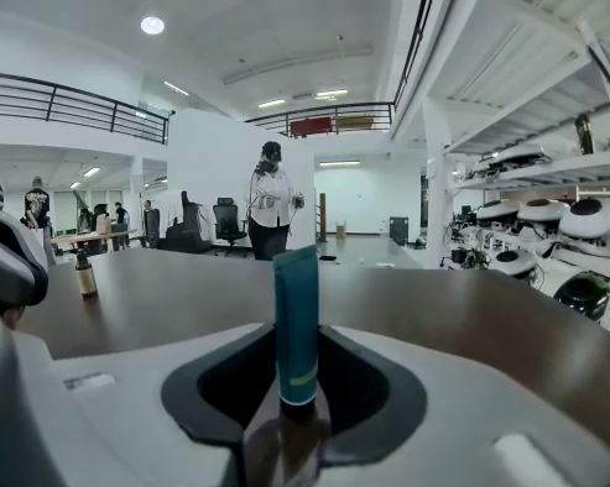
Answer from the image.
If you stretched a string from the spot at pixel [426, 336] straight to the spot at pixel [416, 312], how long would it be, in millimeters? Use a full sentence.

The straight-line distance between the spot at pixel [426, 336] and the spot at pixel [416, 312] is 54 millimeters.

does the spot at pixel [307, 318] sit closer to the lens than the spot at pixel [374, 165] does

Yep.

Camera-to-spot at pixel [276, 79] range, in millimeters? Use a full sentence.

Along the camera's viewing axis, the spot at pixel [276, 79] is 5470 millimeters out.

